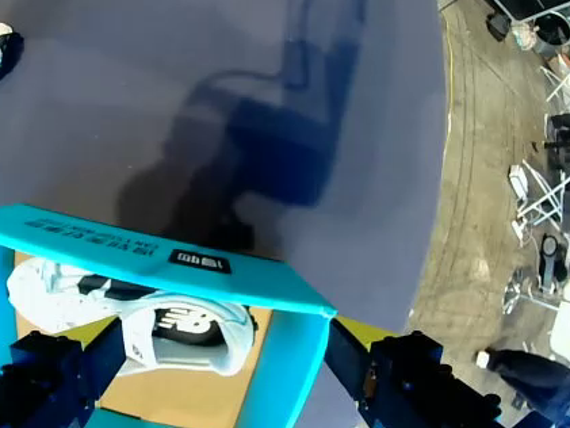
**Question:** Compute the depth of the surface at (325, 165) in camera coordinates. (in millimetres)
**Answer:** 357

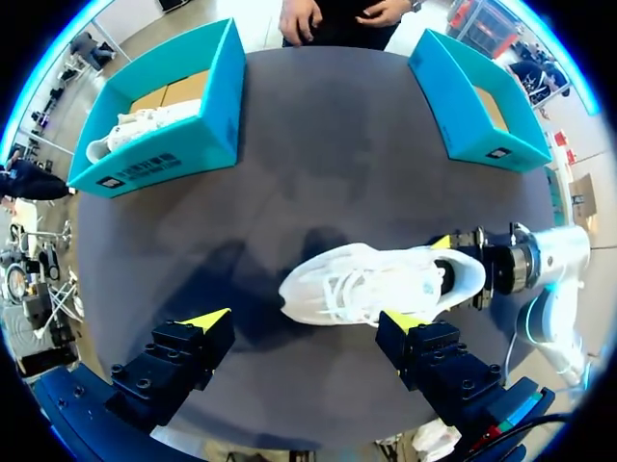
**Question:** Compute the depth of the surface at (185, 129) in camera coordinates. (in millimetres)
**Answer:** 185

